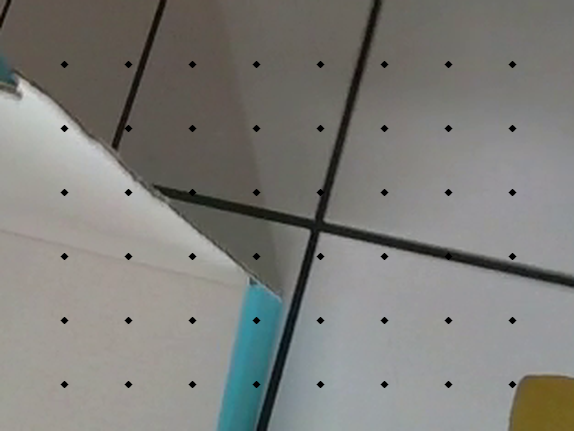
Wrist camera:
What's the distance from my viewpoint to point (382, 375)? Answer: 9.6 in
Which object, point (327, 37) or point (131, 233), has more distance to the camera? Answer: point (327, 37)
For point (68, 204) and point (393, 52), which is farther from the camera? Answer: point (393, 52)
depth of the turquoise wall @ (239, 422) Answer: 9.9 in
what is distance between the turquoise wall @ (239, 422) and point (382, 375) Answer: 2.0 in
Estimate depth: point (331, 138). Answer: 10.7 in
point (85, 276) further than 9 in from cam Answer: yes
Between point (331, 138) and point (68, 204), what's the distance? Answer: 4.0 in
